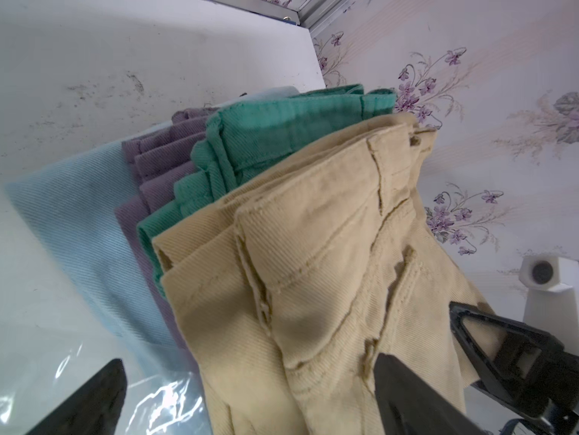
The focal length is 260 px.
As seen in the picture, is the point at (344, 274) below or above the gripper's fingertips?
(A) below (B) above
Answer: (B) above
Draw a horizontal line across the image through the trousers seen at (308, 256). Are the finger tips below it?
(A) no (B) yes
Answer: (B) yes
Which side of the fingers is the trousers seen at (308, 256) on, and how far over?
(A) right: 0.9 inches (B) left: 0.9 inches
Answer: (A) right: 0.9 inches
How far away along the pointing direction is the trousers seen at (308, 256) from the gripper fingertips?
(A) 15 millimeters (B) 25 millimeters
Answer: (B) 25 millimeters
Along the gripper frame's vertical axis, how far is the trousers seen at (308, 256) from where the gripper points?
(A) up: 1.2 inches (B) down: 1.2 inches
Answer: (A) up: 1.2 inches
